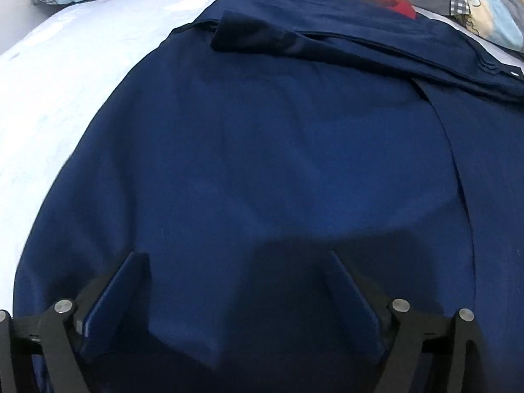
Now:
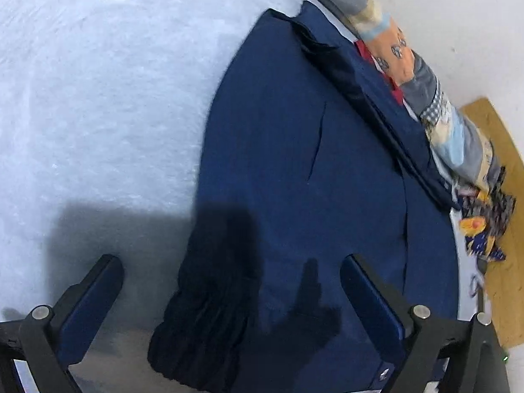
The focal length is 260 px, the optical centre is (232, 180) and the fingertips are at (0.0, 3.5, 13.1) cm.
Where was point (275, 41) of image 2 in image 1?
[171, 58]
